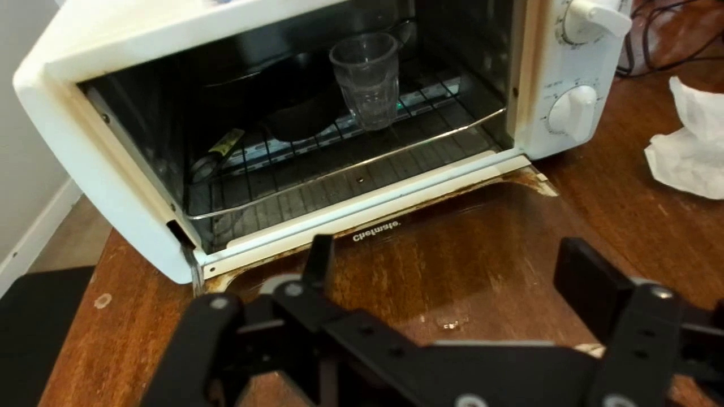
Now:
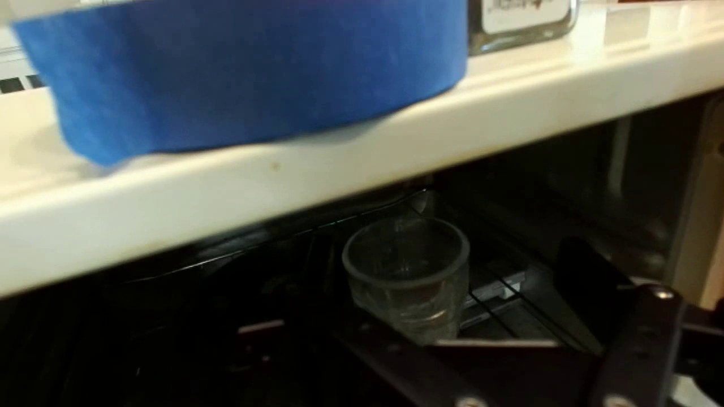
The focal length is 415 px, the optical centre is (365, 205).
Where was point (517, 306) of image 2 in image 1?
[455, 102]
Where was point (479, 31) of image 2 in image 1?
out of view
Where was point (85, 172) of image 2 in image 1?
[219, 0]
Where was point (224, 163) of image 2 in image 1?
out of view
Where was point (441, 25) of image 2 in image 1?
out of view
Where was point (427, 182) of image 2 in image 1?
[411, 15]
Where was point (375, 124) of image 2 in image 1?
out of view
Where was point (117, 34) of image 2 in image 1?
out of view
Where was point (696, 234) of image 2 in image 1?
[516, 38]
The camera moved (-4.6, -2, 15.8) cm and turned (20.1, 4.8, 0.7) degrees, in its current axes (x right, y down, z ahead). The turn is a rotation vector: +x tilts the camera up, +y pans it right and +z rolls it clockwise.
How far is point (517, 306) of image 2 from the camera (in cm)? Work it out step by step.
In image 1: (455, 102)
Lens distortion: small
Without the rotation = (455, 102) rotated by (-20.1, -4.8, -0.7) degrees = (417, 249)
Disparity in x = 417 - 517 = -100 px
Pixels from centre = 417 - 365 = 52 px
Depth = (focal length * move right - pixels from centre * move ahead) / disparity = (415 * (-4.6) - 52 * 15.8) / (-100) = (-1909 - 821.6) / (-100) = -2730.6 / (-100) = 27.3 cm
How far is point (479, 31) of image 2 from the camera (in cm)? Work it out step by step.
In image 1: out of view, so can't triangulate
Depth ~ 12.2 cm
